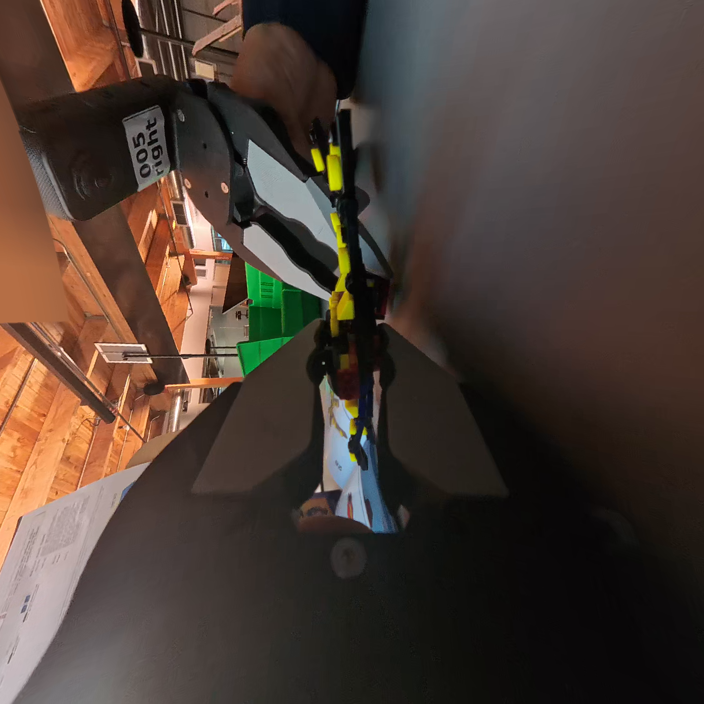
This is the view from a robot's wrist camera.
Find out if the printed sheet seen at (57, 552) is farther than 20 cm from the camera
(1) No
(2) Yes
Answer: 2
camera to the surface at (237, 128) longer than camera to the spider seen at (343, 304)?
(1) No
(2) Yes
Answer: 2
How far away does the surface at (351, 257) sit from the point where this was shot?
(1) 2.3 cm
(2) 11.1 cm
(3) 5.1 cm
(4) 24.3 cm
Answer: 2
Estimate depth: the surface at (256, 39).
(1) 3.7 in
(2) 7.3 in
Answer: 2
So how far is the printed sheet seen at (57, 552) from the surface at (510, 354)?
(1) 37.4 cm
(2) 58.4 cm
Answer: 2
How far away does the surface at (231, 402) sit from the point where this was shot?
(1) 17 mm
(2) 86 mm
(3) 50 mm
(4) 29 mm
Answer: 2
